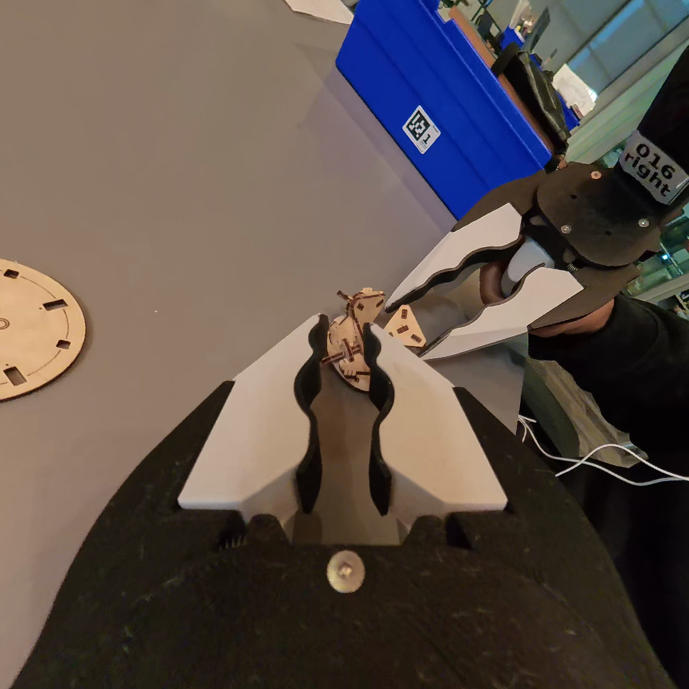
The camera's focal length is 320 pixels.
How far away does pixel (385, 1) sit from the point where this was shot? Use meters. Somewhere near 0.341 m.
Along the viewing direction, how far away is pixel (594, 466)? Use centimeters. Roughly 27.6 cm from the viewpoint.
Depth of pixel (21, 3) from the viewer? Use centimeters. Looks like 17.3 cm.
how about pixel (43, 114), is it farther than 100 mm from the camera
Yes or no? yes
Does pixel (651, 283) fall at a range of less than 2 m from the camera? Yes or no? no
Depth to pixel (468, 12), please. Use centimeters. I'd estimate 416.0 cm.
